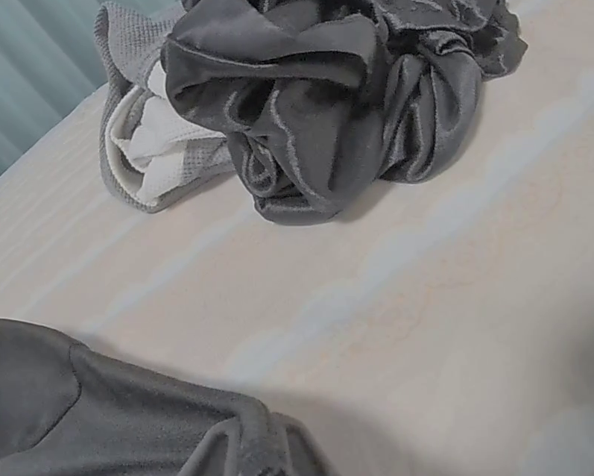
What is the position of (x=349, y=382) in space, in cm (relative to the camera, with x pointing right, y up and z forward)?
(1.5, -4.1, 10.7)

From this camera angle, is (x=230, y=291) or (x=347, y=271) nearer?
(x=347, y=271)

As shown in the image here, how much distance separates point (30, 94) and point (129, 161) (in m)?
1.29

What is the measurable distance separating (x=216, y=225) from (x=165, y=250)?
3.4 centimetres

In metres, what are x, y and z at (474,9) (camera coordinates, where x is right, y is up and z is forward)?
(0.086, 0.105, 0.158)

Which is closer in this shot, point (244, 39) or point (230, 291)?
point (244, 39)

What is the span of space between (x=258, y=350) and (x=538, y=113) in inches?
5.47

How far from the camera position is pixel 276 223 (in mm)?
167

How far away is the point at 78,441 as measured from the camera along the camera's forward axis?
0.12 meters

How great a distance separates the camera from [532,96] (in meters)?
0.14

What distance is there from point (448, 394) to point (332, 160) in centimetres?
8.0

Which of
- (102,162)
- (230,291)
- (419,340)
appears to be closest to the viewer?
(419,340)

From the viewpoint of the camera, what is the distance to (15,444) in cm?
12.8

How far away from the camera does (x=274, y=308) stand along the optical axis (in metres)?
0.14

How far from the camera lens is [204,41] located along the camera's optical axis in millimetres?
111

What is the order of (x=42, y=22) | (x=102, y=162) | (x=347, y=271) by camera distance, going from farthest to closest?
1. (x=42, y=22)
2. (x=102, y=162)
3. (x=347, y=271)

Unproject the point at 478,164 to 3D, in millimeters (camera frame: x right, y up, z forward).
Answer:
(67, 26, 136)

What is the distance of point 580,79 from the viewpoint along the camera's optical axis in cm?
13.6

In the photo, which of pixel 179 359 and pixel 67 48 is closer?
pixel 179 359

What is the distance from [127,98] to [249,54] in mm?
142

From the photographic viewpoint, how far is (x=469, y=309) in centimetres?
10.4

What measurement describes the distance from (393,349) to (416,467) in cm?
3.3

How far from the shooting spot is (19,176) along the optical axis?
0.69 m
